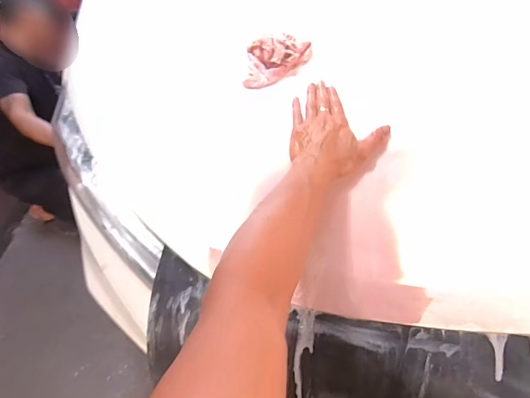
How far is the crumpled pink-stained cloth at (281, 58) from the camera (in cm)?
56.2
